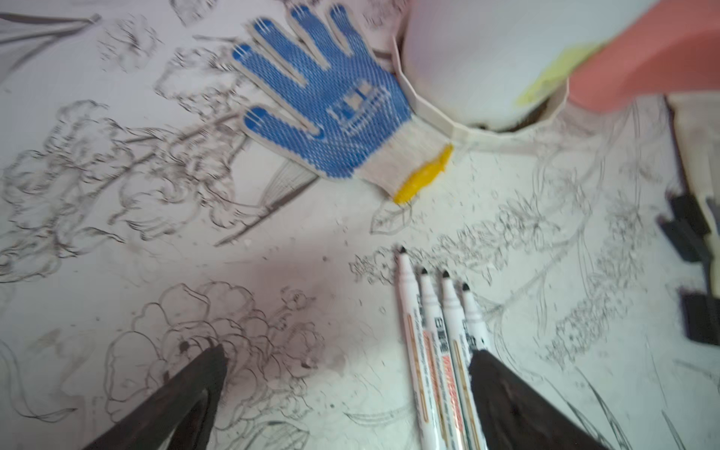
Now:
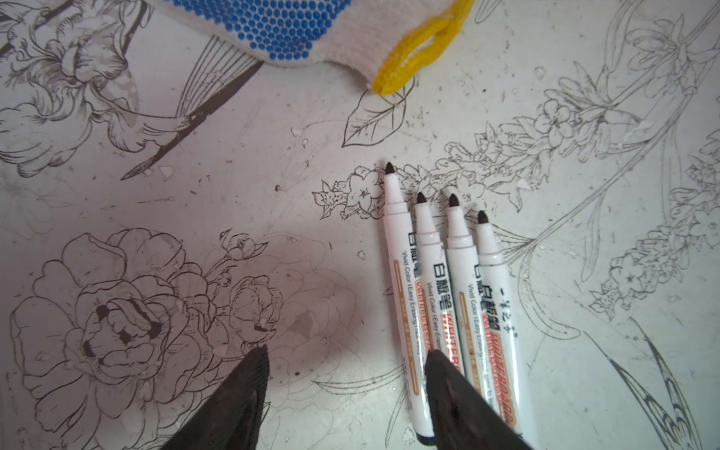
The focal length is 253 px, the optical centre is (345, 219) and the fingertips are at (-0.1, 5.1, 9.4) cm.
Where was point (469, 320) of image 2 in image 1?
[461, 361]
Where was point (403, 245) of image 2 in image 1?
[413, 303]
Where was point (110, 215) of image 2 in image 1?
[202, 271]
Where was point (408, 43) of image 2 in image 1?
[413, 175]
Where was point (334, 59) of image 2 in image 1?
[368, 180]
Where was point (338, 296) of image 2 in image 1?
[365, 342]
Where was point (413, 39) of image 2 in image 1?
[416, 173]
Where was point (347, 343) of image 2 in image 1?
[371, 381]
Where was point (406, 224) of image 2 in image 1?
[415, 288]
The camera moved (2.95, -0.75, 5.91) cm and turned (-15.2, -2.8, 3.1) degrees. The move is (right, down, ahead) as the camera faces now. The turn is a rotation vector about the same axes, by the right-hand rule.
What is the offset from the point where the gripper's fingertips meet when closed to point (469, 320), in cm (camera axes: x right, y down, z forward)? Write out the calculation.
Match in image 1: (461, 361)
Lens distortion: small, but non-square pixels can throw off triangulation
Estimated depth ~ 12.1 cm
Right of the camera ~ 5.9 cm
Down from the camera ~ 4.5 cm
From the fingertips = (right, down, depth) - fingertips = (5.9, 4.5, 12.1) - (-0.1, 5.1, 9.4) = (6.0, -0.6, 2.7) cm
Would closing now pinch that exact spot? no
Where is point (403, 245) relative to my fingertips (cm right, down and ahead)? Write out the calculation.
Match in image 1: (413, 303)
Lens distortion: small
Corrected for the turn = (413, 303) rotated by (15.2, 2.8, -3.1) degrees = (425, 230)
Disparity in x = 425 - 403 = 22 px
Pixels from centre = 425 - 345 = 80 px
Depth = (focal length * move right - pixels from centre * move ahead) / disparity = (253 * 2.95 - 80 * 5.91) / 22 = (746.35 - 472.8) / 22 = 273.55 / 22 = 12.4 cm
Right of the camera = (x - centre x) * depth / focal length = (403 - 345) * 12.4 / 253 = 2.8 cm
Down from the camera = (y - centre y) * depth / focal length = (245 - 219) * 12.4 / 253 = 1.3 cm
From the fingertips = (right, down, depth) - fingertips = (2.8, 1.3, 12.4) - (-0.1, 5.1, 9.4) = (2.9, -3.8, 3.0) cm
Would closing now pinch that exact spot? no
